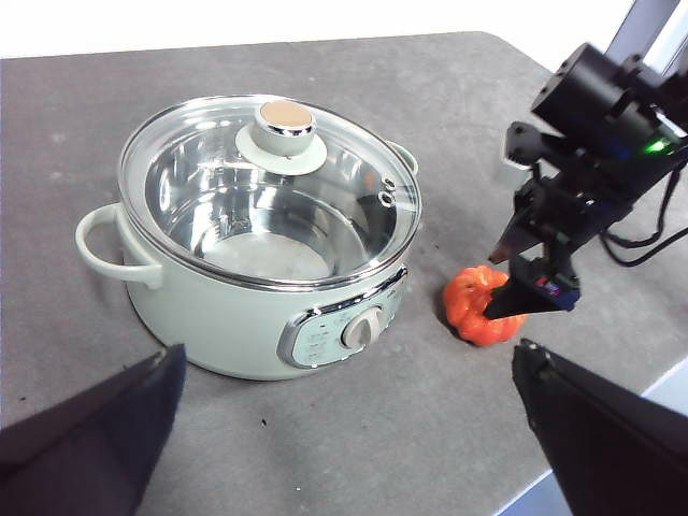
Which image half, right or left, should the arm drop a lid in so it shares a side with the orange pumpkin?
right
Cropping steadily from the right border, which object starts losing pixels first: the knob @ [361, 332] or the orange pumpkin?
the orange pumpkin
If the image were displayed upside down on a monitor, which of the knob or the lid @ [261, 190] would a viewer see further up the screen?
the knob
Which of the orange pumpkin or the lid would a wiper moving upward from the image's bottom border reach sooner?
the orange pumpkin
